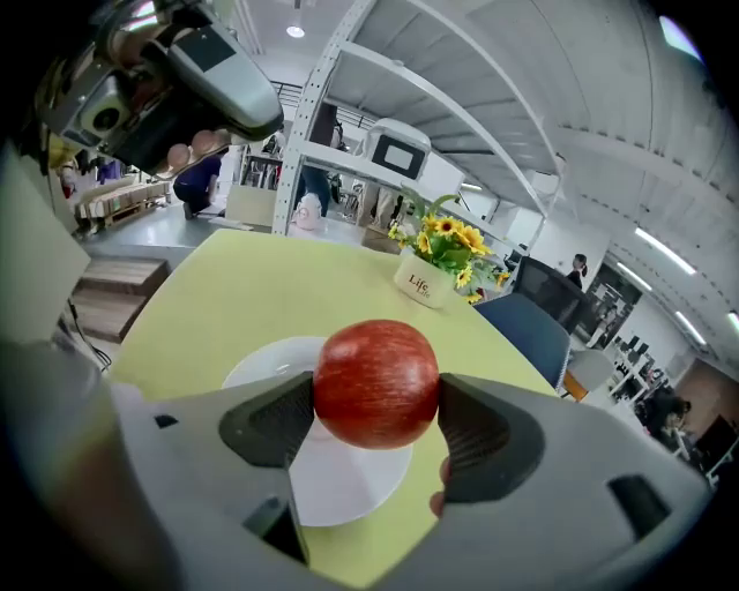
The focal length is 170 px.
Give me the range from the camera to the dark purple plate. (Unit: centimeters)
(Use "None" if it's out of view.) None
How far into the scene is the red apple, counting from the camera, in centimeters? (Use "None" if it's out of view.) 6.8
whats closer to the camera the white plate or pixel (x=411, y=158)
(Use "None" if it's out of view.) white plate
